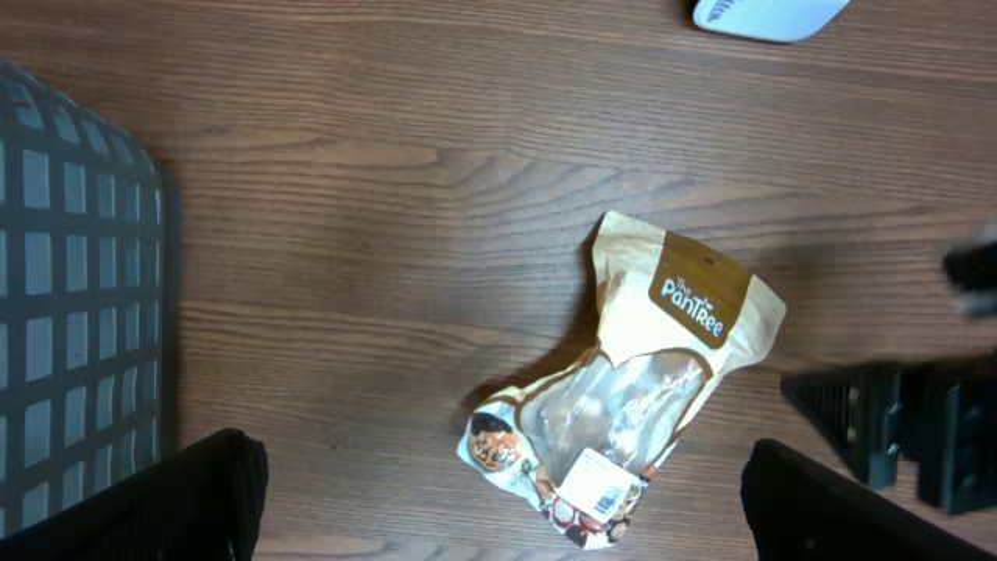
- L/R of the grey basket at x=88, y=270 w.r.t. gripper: left
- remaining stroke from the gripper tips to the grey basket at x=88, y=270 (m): 0.145
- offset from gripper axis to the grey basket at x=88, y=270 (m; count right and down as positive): -0.196, 0.028
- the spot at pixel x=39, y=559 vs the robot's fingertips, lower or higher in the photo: lower
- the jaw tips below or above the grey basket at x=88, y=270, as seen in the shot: below
